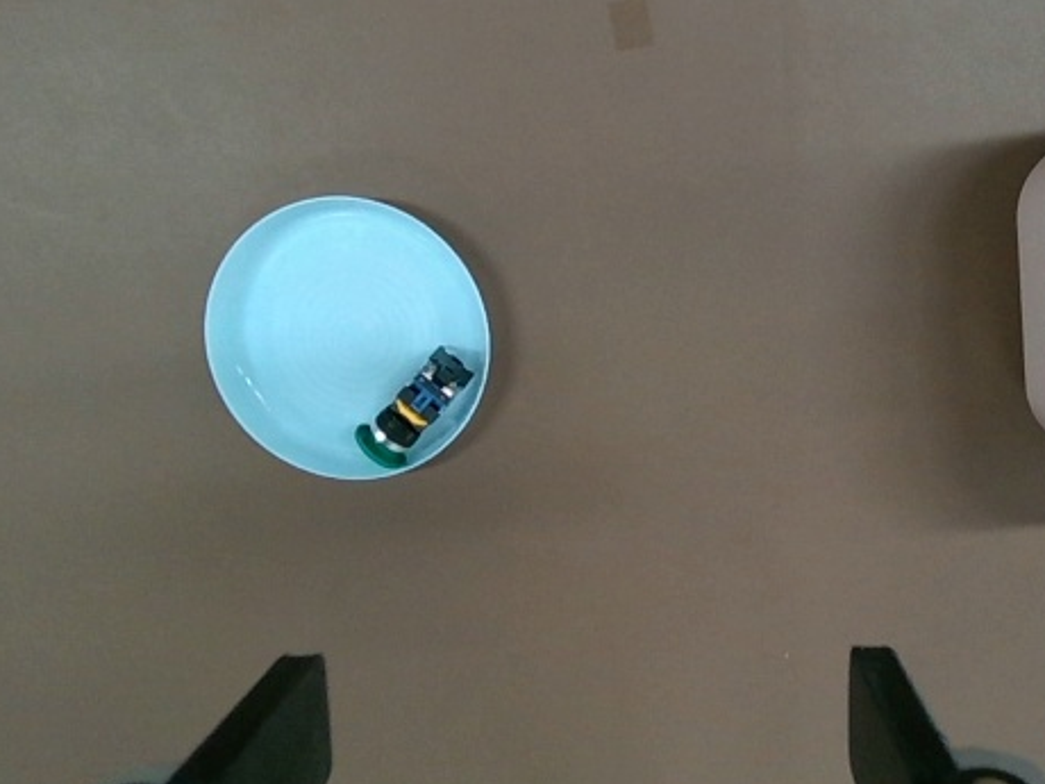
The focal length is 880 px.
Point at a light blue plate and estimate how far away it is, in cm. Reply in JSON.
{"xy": [337, 294], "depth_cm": 57.1}
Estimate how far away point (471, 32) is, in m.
0.541
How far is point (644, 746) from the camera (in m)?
0.623
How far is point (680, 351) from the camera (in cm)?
57.2
